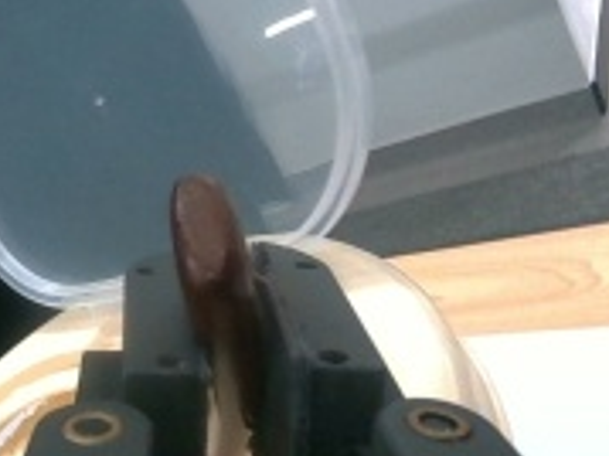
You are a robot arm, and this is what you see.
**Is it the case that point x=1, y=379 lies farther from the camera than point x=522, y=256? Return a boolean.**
false

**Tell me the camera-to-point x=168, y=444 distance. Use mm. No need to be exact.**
77

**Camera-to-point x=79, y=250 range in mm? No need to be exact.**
242

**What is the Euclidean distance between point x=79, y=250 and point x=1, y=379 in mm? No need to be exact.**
55

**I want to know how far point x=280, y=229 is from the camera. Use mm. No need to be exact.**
197

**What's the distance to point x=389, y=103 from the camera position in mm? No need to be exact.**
1905

